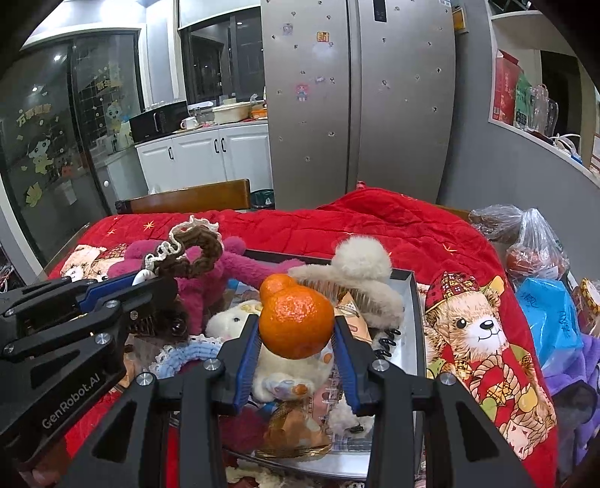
How far into the scene is the mandarin seen at [296, 325], counting from the camera?

Roughly 10.0 cm

Quick one: pixel [170, 130] or the cluttered tray seen at [416, 300], which is farther out from the camera?

Pixel [170, 130]

From the camera, how far is pixel [267, 143]?

Roughly 140.6 cm

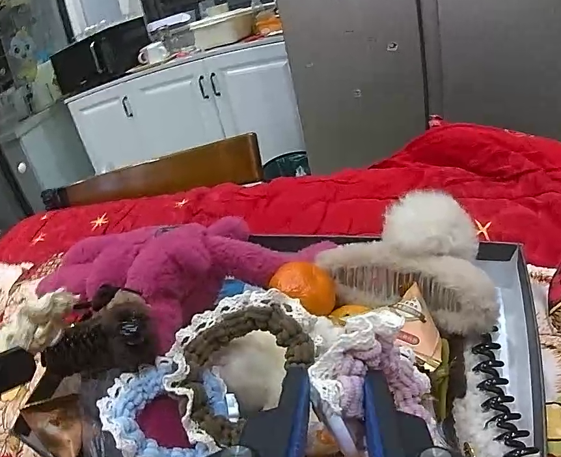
How far into the scene is the tray seen at [511, 280], counting from the camera?

Roughly 22.5 cm

Quick one: pixel [432, 25] or the lilac-and-white scrunchie seen at [382, 356], which is farther out from the camera?

Pixel [432, 25]

From the camera, how far is the beige fur clip seen at [427, 239]?

Roughly 20.7 cm

